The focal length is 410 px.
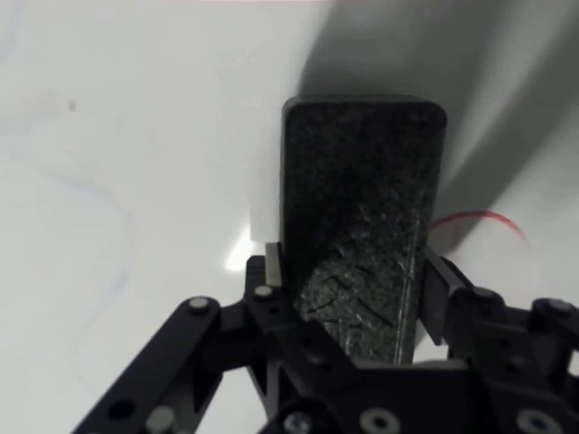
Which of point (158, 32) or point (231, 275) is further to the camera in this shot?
point (231, 275)

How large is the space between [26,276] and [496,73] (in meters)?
0.218

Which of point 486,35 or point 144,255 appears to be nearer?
point 486,35

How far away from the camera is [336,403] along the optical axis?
7.7 centimetres

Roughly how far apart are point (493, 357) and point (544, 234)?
0.113 metres

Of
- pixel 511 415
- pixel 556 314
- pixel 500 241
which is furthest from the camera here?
pixel 500 241

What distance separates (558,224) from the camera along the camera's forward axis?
18.3 cm

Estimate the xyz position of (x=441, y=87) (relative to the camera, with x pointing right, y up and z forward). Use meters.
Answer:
(0.058, 0.050, 0.164)

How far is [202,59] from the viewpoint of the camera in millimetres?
160

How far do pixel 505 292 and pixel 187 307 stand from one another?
14.9 centimetres

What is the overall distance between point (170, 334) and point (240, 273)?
86 millimetres

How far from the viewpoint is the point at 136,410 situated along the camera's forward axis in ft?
0.265

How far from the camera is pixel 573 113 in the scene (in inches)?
6.56

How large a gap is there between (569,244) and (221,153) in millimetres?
154

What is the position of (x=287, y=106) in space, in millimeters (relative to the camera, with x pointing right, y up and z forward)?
(-1, 37, 138)

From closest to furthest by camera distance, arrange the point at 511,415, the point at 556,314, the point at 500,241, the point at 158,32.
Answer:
the point at 511,415
the point at 556,314
the point at 158,32
the point at 500,241

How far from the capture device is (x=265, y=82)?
0.163m

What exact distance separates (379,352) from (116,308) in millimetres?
122

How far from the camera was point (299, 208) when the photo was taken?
0.460 ft

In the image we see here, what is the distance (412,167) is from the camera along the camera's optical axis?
0.451 ft

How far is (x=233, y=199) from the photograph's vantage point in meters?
0.179

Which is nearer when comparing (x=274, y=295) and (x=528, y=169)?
(x=274, y=295)

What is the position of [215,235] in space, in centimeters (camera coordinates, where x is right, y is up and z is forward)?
(-3.4, -0.8, 18.4)
